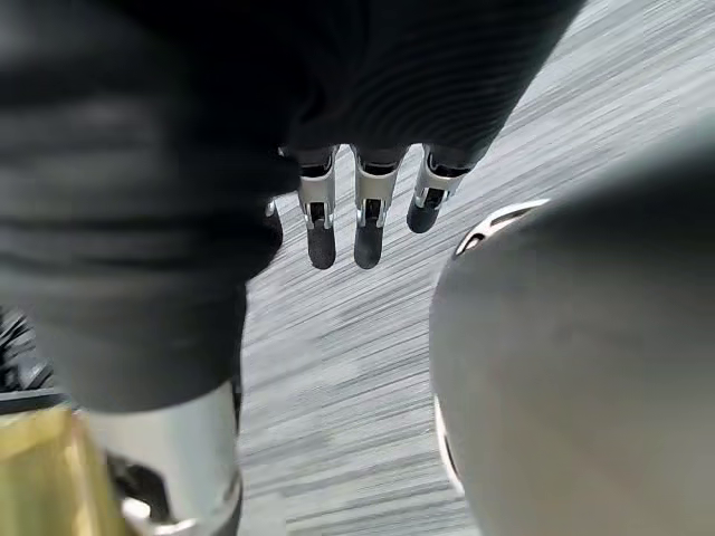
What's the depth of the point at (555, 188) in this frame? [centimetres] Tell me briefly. The point at (555, 188) has a depth from the camera of 50.4 cm.
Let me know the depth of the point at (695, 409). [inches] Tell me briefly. From the viewpoint of this photo, the point at (695, 409) is 3.6 in away.
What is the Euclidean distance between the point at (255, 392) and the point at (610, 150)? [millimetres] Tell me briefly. Measured point to point, the point at (255, 392) and the point at (610, 150) are 752 mm apart.
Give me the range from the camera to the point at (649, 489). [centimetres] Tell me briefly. The distance between the lens and the point at (649, 489) is 9.4 cm.
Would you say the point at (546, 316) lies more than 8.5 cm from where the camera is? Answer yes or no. yes
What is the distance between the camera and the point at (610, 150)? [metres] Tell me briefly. Measured from the camera, the point at (610, 150) is 0.479 m away.
